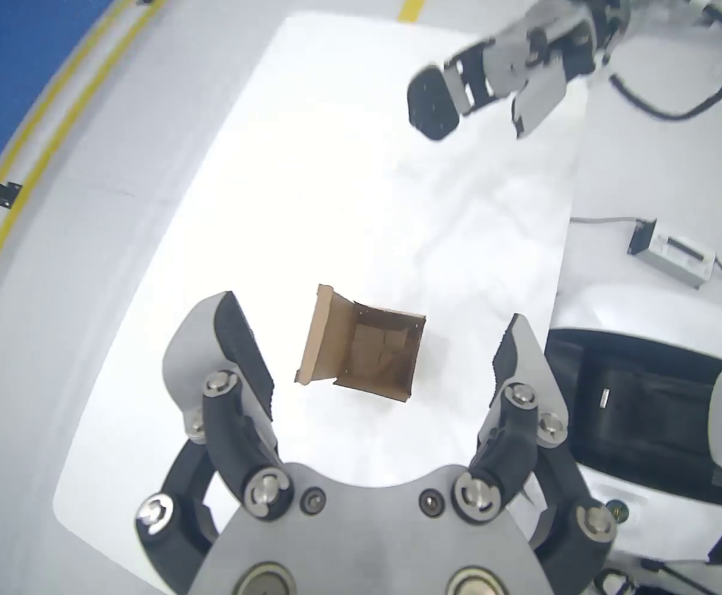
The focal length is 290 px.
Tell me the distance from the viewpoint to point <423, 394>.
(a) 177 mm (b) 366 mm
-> b
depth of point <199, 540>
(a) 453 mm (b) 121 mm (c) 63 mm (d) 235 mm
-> c
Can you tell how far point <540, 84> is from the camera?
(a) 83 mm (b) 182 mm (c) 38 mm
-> b
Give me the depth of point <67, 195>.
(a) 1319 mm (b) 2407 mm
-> a
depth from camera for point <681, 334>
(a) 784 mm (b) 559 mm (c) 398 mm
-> b
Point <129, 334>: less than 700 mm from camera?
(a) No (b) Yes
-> b
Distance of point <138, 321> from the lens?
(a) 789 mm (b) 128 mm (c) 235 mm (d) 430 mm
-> d
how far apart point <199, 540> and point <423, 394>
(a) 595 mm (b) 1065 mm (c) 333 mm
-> c
